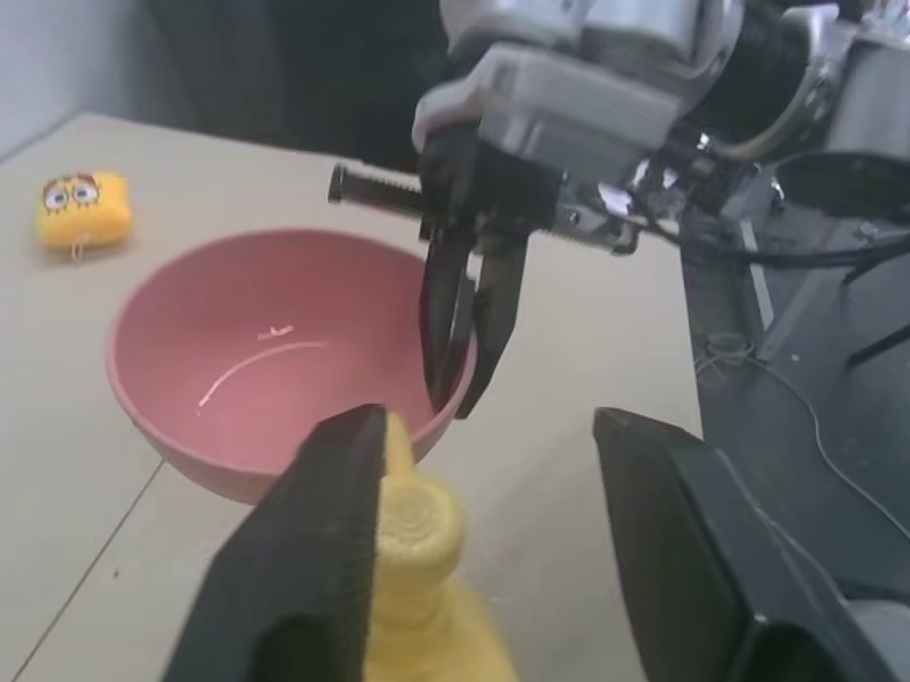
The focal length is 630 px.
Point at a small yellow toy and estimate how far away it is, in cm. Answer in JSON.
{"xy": [83, 207], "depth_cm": 52.6}
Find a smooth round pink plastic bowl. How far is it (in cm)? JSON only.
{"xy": [269, 333], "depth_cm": 27.7}
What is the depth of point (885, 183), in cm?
25.5
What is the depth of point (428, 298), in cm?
23.1
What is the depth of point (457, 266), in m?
0.226
